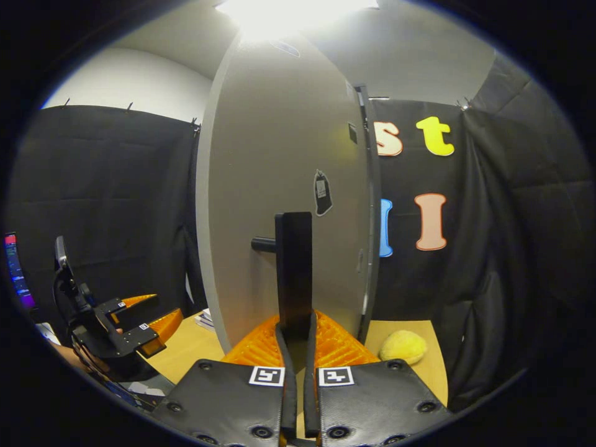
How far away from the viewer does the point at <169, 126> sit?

117.4cm

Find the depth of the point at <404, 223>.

84.5cm

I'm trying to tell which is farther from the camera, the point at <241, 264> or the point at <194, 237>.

The point at <194, 237>

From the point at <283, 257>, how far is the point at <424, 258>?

95.0cm

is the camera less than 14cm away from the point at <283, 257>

Yep

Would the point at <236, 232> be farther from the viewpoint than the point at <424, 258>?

Nope

